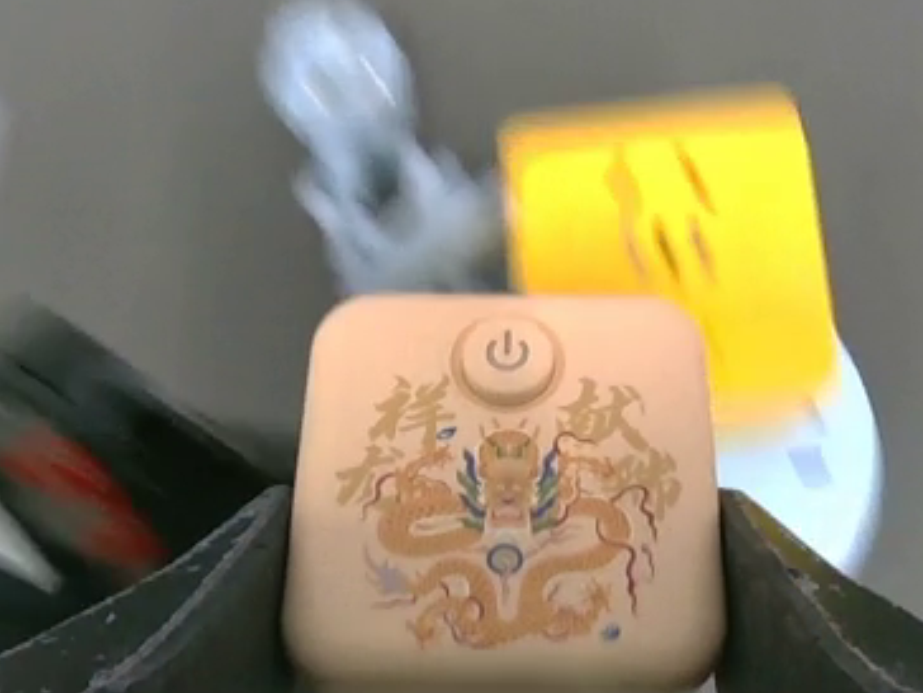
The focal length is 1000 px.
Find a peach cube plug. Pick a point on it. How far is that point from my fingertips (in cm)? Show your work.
Where the fingertips would meet: at (512, 509), depth ≈ 14.9 cm
Peach cube plug: at (503, 633), depth ≈ 11.9 cm
Forward = object depth - fingertip depth = 11.9 - 14.9 = -3.0 cm
Right of the fingertips ≈ 0.0 cm
Down from the fingertips ≈ 1.1 cm
Straight-line distance = √(forward² + right² + down²) = √((-3.0)² + 0.0² + 1.1²) = 3.2 cm
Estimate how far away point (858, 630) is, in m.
0.092
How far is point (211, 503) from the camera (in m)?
0.161
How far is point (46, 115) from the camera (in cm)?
28.9
